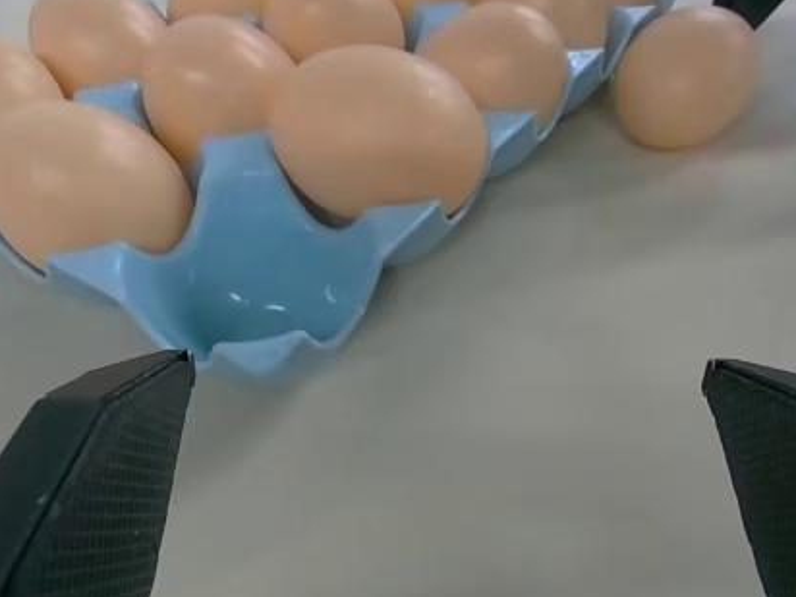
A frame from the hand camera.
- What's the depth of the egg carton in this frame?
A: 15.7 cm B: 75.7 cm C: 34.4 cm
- A
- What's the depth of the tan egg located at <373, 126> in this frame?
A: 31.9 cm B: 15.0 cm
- B
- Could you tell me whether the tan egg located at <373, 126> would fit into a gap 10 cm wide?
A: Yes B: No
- A
